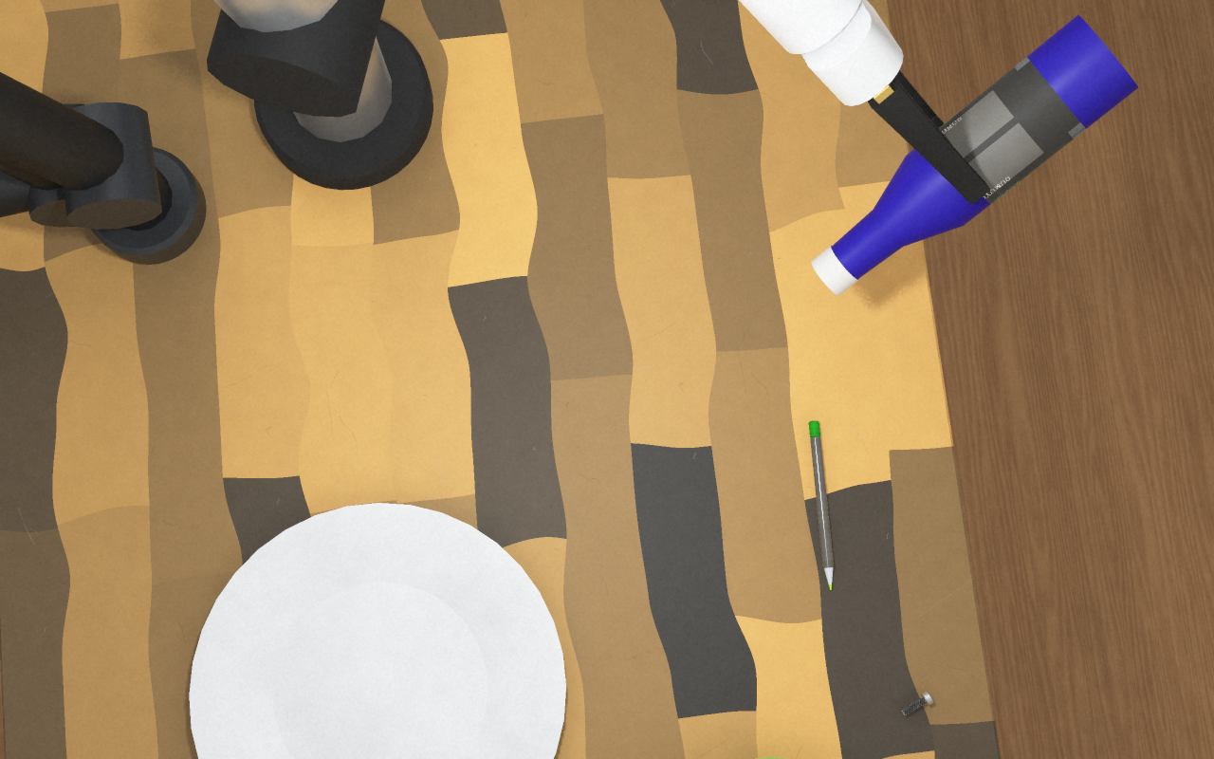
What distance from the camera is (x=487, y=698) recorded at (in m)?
1.147

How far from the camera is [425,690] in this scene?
114.8 cm

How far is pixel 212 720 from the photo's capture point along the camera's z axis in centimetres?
113.3

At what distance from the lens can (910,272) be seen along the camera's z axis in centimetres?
120.8

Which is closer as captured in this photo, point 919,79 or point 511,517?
point 511,517

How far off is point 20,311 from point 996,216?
1224 millimetres

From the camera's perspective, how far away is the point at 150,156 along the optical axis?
110.2 cm

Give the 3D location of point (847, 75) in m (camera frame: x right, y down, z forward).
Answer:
(0.141, -0.179, 0.955)

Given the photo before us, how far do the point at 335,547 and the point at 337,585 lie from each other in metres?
0.027

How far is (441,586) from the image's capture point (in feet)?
3.801

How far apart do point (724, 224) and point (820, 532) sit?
0.788 feet

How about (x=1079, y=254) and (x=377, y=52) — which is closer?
(x=377, y=52)

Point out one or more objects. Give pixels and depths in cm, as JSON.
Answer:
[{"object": "bolt", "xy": [918, 703], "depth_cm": 114.5}]

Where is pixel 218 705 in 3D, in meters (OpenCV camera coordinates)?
(-0.272, 0.228, 1.136)

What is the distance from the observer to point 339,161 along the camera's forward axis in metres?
1.186

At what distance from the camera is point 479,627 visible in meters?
1.154

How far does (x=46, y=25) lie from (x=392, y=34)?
272 mm

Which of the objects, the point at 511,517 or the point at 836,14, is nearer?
the point at 836,14
